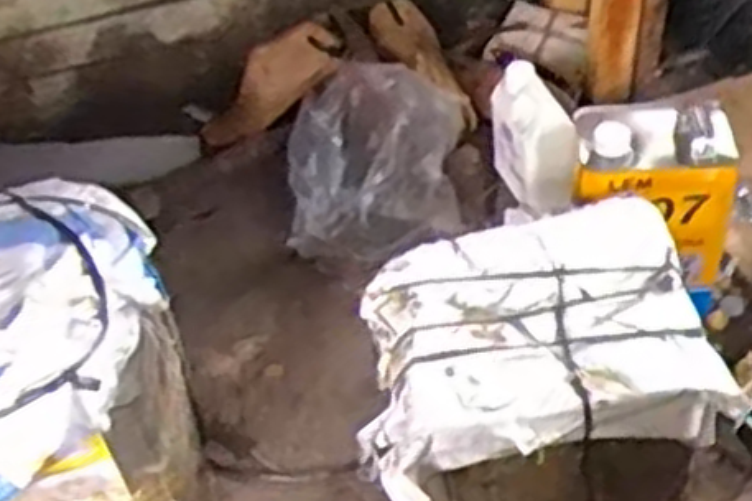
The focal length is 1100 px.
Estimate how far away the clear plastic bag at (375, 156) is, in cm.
143.3
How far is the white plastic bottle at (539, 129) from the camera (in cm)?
138.6
